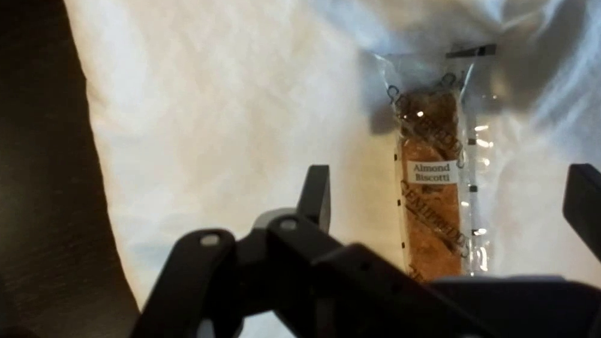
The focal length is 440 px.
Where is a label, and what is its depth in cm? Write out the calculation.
Position in the image: (438, 172)
Edge pixels: (407, 172), (458, 172)
Span in pixels = 458 - 407 = 51 px
Actual span: about 2.1 cm
Depth = focal length * actual span / span in pixels = 440 * 2.1 / 51 = 18.1 cm
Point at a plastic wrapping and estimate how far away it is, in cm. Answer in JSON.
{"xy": [425, 77], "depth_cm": 18.2}
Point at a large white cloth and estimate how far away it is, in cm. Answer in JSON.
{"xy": [236, 5], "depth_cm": 17.4}
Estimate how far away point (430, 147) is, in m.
0.178
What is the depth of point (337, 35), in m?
0.178
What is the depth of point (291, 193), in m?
0.207
